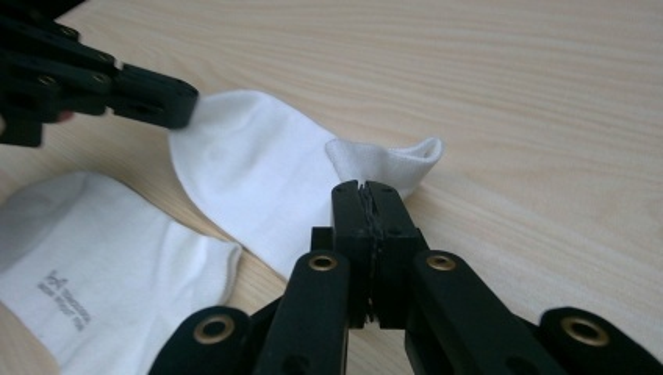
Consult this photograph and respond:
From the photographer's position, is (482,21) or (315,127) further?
(482,21)

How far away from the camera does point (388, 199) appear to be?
94 mm

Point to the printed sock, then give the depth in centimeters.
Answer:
(94,274), 18.0 centimeters

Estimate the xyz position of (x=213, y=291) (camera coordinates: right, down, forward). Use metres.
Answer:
(-0.053, 0.047, 0.154)

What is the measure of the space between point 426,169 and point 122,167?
0.653 feet

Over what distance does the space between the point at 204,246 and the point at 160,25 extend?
0.910 feet

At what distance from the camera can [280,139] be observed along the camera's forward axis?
0.199m

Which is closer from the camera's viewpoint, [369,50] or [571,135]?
[571,135]

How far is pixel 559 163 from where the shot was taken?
167mm

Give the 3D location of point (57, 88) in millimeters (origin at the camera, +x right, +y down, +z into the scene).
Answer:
(-122, -44, 150)

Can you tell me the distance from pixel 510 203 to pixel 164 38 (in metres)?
0.329

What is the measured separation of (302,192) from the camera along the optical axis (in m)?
0.181

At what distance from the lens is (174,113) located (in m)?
0.189

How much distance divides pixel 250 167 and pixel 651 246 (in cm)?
18.9

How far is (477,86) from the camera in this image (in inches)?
8.16

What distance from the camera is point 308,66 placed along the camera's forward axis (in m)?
0.252

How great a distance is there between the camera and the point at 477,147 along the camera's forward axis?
18.1 cm

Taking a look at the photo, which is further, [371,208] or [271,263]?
[271,263]
